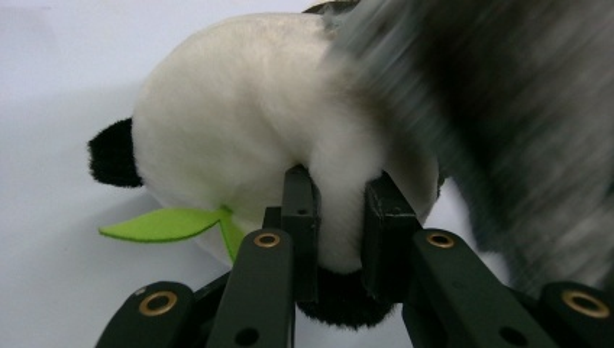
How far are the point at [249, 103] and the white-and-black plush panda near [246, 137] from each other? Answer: 2 centimeters.
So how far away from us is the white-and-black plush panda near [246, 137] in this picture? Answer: 10 centimeters.
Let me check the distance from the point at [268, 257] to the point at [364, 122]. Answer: 5 centimeters.
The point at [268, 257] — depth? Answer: 6 centimeters.
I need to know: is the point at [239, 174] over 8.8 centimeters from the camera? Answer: Yep.
